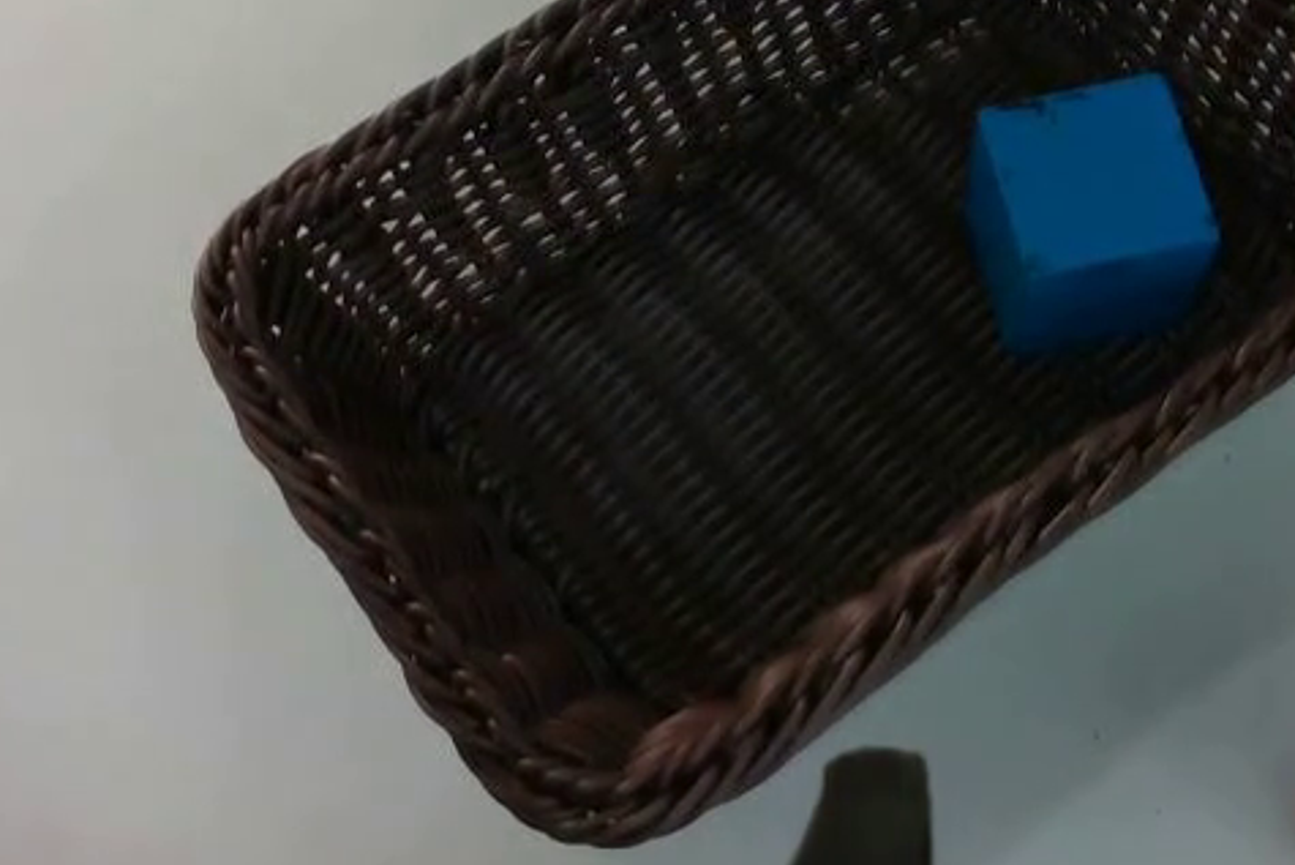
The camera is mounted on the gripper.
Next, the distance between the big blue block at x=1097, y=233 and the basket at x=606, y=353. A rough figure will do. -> 6 inches
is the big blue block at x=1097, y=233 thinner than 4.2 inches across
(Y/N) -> Y
